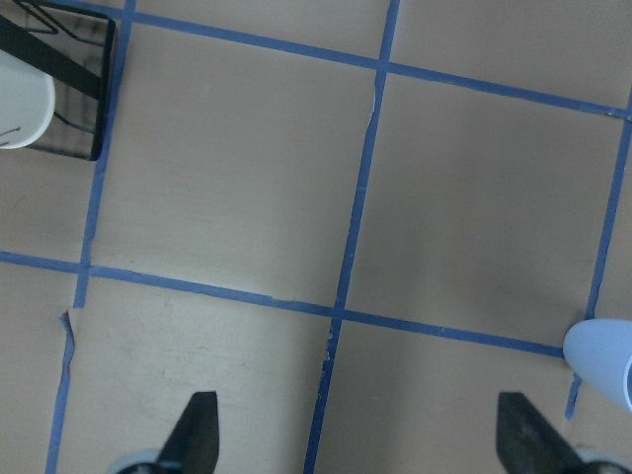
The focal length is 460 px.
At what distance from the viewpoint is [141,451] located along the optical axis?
43.3 cm

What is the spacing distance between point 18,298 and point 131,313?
0.106 m

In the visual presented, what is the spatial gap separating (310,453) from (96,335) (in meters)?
0.231

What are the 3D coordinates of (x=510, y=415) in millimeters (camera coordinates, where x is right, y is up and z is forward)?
(57, -52, 136)

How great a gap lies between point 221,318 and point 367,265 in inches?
5.79

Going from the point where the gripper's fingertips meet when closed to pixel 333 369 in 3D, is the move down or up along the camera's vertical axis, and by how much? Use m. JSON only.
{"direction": "down", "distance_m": 0.068}

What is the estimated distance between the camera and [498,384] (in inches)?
17.44

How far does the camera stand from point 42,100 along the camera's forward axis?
338 millimetres

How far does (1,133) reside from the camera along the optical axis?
309 millimetres

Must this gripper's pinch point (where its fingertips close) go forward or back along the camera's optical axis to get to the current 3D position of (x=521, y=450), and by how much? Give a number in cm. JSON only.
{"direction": "back", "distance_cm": 3.3}

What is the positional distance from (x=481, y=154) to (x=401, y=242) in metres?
0.113

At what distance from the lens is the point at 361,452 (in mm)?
440

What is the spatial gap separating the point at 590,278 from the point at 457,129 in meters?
0.194

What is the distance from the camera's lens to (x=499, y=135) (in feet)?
1.434

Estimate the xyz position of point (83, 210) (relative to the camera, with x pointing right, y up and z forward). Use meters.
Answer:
(-0.218, 0.026, 0.425)

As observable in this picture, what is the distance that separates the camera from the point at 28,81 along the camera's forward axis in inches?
12.56

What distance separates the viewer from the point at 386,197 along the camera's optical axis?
43.5 centimetres

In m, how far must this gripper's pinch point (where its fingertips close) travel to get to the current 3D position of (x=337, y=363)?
0.284

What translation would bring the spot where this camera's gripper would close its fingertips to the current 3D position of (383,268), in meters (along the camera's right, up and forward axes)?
(0.050, 0.030, 0.276)

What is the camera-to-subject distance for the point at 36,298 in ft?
1.397

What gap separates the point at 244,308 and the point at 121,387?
13.7cm

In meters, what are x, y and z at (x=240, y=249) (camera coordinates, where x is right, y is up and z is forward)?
(-0.074, -0.010, 0.431)
